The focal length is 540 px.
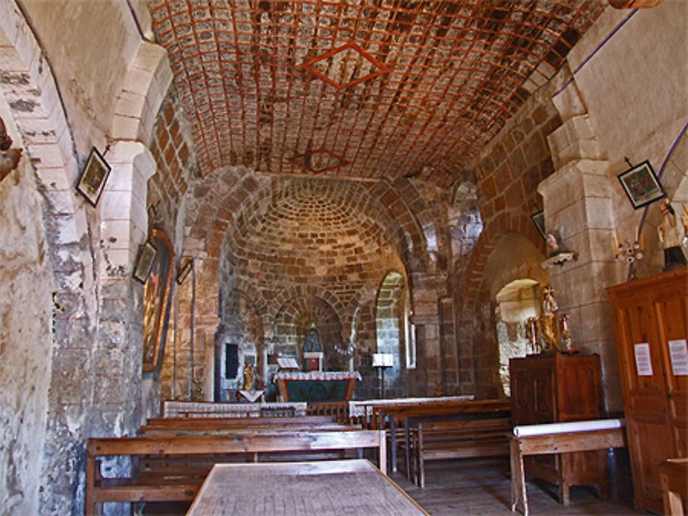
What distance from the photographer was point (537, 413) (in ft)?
16.9

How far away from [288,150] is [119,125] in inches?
148

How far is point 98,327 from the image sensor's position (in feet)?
14.4

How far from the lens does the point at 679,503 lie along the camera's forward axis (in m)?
3.04

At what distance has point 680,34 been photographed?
4240 mm

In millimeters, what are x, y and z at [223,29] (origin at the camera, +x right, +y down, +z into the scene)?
(-1175, -2230, 5249)

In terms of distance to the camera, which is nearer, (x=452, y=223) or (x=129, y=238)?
(x=129, y=238)

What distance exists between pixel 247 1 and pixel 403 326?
906 cm

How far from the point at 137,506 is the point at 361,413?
12.9 ft

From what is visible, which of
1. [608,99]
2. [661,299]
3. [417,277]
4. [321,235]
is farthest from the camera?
[321,235]

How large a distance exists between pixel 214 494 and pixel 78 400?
6.95 feet

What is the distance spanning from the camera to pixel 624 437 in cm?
451

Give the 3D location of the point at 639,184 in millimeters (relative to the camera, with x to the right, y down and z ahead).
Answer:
(2646, -654, 4822)

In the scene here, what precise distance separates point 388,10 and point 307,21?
0.79 meters

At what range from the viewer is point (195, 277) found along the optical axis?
8998 mm

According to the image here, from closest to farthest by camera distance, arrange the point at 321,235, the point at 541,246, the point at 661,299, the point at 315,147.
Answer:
the point at 661,299
the point at 541,246
the point at 315,147
the point at 321,235

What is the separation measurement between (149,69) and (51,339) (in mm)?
2538

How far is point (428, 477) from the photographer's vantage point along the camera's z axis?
5.61 meters

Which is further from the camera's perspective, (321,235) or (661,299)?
(321,235)

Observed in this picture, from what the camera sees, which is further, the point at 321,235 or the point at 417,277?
the point at 321,235

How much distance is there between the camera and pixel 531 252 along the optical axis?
24.9 ft

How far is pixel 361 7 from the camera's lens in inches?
195

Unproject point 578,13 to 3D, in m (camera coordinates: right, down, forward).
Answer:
(2.21, -2.30, 5.06)
